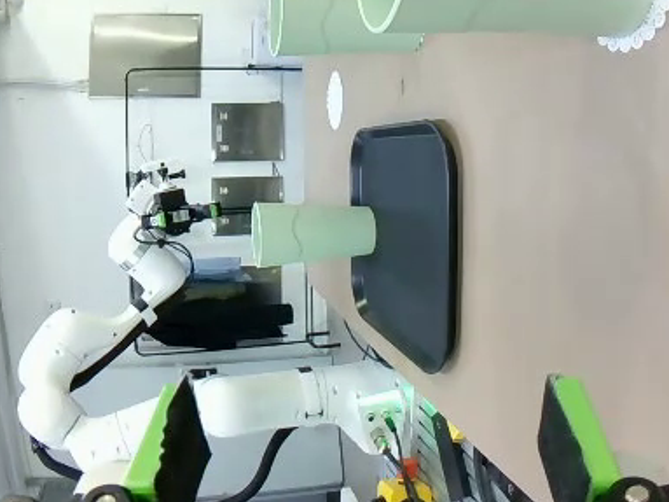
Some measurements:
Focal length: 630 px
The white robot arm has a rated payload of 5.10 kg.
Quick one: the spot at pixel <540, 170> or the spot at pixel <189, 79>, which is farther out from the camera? spot at pixel <189, 79>
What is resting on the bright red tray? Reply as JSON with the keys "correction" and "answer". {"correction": "The tray is dark grey or black, not bright red.", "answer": "a pale green cup"}
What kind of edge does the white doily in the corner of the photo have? It has a scalloped, lacy edge with small holes.
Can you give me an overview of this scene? The photo appears turned on its side and shows a light brown table with a dark tray, pale green cups and white doilies. A white robot arm stands beyond the table, in front of a white wall with metal boxes on it. Two black and green gripper fingers show at the edge of the view.
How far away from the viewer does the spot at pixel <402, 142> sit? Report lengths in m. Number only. 0.72
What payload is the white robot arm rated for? 5.10 kg
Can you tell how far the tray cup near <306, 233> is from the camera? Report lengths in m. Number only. 0.81
